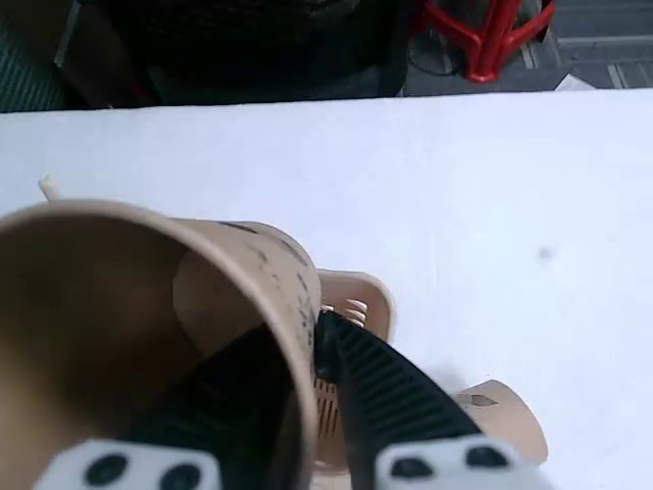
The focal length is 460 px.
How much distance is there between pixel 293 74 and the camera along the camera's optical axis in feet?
2.17

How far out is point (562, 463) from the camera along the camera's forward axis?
296mm

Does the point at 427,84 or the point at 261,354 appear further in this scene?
the point at 427,84

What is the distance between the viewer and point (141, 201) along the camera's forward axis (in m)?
0.38

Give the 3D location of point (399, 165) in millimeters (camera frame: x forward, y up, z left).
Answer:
(388, 67, -54)

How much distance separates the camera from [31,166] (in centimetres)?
39.6

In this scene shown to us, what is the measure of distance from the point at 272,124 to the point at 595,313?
299 millimetres

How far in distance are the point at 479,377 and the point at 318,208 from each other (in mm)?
174

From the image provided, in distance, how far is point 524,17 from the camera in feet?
4.09

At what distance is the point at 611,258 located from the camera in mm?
351

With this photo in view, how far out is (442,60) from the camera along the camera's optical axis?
4.150 feet

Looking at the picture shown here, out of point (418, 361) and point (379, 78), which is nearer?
point (418, 361)

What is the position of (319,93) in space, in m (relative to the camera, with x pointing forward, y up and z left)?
(0.685, 0.226, 0.023)

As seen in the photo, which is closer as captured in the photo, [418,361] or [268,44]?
[418,361]

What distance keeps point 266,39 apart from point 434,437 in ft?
2.03

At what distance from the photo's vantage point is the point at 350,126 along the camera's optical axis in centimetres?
40.5

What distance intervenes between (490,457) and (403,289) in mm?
269

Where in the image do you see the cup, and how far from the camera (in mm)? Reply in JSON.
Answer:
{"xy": [501, 413], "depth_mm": 257}
